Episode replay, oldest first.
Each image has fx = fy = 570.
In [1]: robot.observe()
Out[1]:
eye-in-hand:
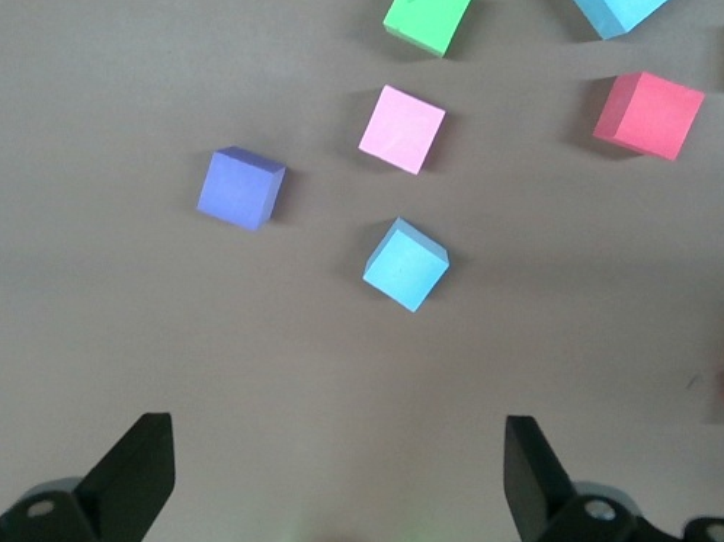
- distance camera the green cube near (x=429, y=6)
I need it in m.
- I'd say 0.482 m.
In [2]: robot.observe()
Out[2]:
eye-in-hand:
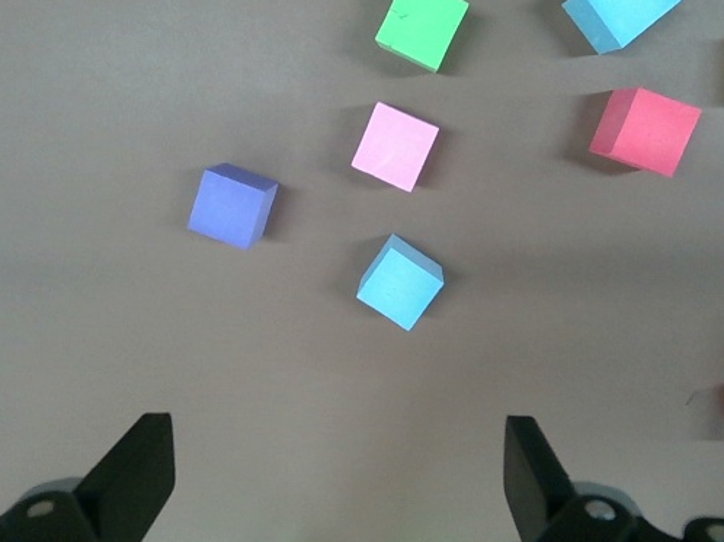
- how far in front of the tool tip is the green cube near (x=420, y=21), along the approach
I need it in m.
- 0.331 m.
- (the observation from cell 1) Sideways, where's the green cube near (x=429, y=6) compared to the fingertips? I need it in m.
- Approximately 0.057 m to the right.
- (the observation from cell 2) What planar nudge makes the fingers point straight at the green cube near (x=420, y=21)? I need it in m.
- 0.049 m to the right and 0.215 m up to line up with the green cube near (x=420, y=21).
